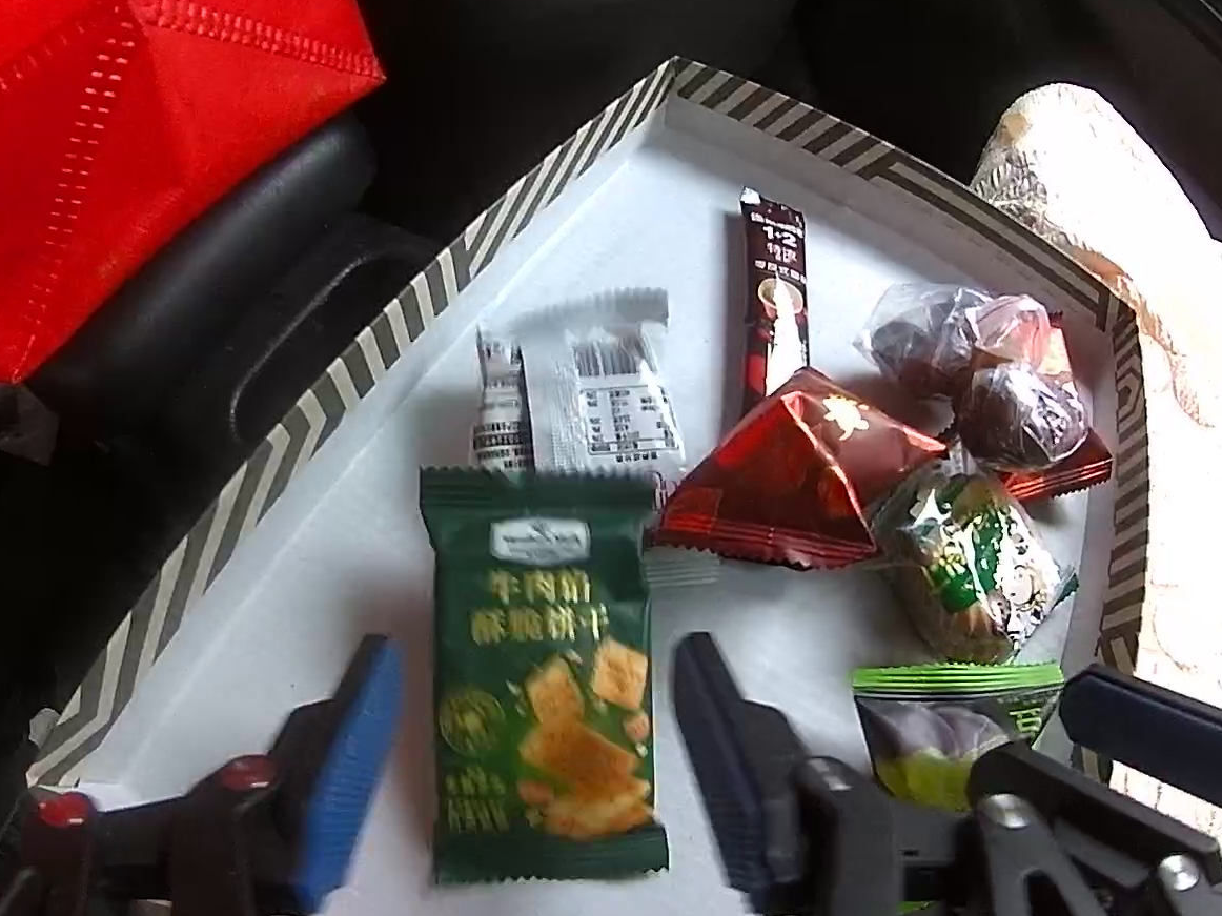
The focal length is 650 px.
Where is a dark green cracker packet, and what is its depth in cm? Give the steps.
Position in the image: (543, 672)
Edges: (434, 677), (651, 669)
Apparent span = √((651 − 434)² + (677 − 669)²) = 217 px
True span ≈ 4.6 cm
Depth = focal length × true span ÷ apparent span = 650 × 4.6 ÷ 217 = 13.8 cm
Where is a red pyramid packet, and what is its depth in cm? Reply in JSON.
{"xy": [787, 483], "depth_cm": 13.2}
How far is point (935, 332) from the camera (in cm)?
15.2
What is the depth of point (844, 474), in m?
0.13
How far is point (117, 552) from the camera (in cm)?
17.5
